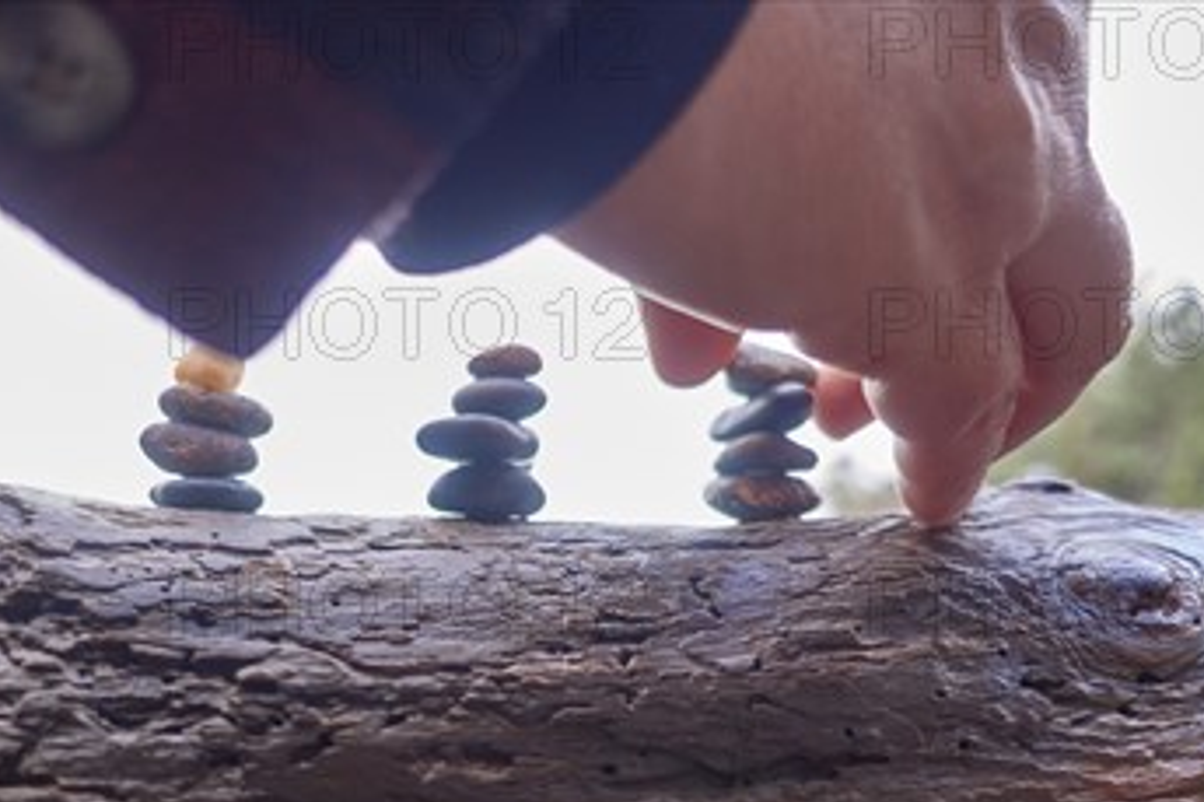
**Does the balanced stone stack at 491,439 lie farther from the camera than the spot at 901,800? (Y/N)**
Y

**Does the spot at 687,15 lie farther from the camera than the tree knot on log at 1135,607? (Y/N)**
N

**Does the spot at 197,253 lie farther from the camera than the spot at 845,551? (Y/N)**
N

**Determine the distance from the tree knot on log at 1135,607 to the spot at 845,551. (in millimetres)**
around 88 mm

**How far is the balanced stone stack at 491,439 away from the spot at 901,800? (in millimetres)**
around 189 mm

